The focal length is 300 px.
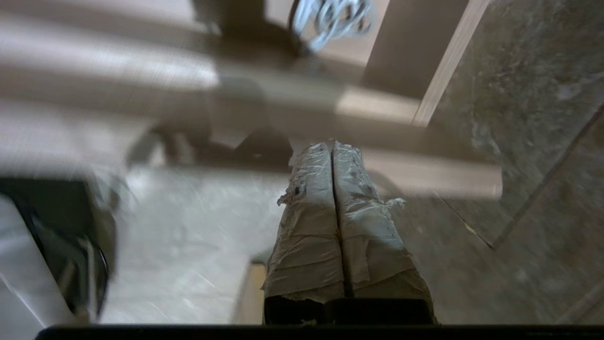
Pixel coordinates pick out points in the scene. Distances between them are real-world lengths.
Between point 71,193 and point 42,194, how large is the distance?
0.065 m

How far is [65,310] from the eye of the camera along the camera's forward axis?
507 mm

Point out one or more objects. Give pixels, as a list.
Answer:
- cord (330, 19)

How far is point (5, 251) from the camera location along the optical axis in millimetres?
404

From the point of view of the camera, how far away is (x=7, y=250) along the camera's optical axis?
0.406 meters

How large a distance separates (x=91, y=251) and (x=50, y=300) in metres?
0.090

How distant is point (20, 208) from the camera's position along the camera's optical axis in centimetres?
40.1

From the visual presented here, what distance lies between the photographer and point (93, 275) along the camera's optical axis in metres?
0.530

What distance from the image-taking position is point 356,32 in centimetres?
30.2

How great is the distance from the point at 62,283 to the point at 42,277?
1.48 inches

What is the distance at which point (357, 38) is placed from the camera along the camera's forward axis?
304 millimetres

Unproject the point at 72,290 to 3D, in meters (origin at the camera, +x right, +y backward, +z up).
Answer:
(-0.391, -0.507, -0.198)

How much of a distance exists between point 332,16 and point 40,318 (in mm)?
618

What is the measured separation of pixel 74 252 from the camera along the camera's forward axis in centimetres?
47.4

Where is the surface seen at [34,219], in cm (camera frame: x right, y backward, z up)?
(-37.7, -42.0, -6.4)
